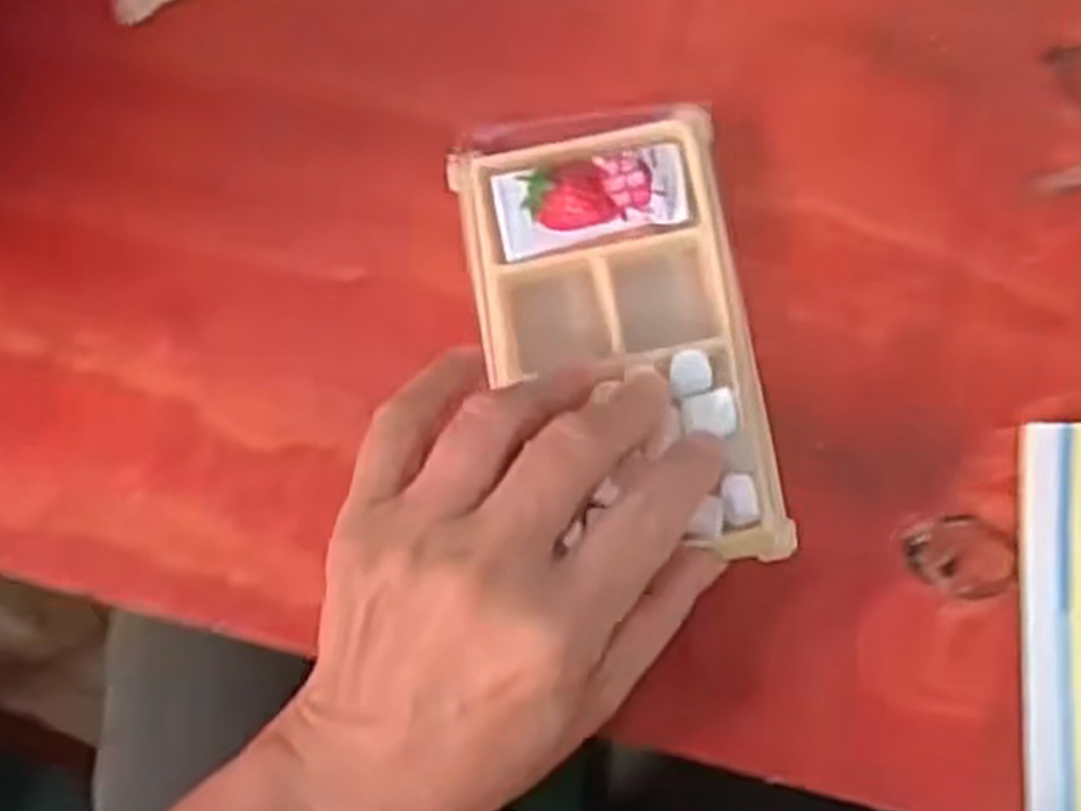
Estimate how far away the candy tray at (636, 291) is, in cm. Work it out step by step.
Edges: (633, 112), (728, 561)
Real span ≈ 13.7 cm
Span in pixels = sqrt((728 - 633)^2 + (561 - 112)^2) = 459 px
Focal length ≈ 1110 px
Distance = focal length * real span / span in pixels = 1110 * 13.7 / 459 = 33.1 cm
